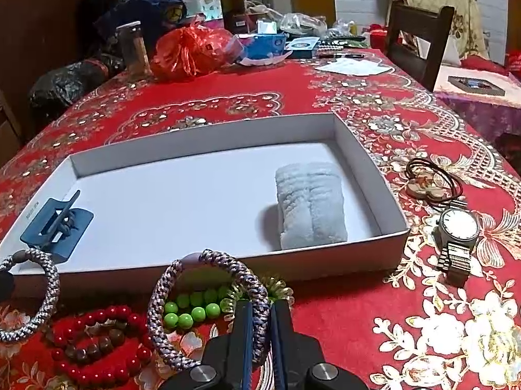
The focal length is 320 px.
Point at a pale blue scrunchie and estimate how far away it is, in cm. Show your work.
Position in the image: (311, 203)
Opposite edges: (277, 207), (344, 202)
Apparent size = √((344 − 277)² + (207 − 202)²) = 67 px
Real size ≈ 4.8 cm
Distance = focal length × real size ÷ apparent size = 320 × 4.8 ÷ 67 = 22.9 cm
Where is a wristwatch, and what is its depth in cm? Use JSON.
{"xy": [457, 234], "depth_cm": 20.7}
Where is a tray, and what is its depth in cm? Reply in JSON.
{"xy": [304, 265], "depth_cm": 19.5}
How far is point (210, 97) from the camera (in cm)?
55.9
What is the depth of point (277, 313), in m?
0.111
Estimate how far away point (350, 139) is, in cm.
30.3
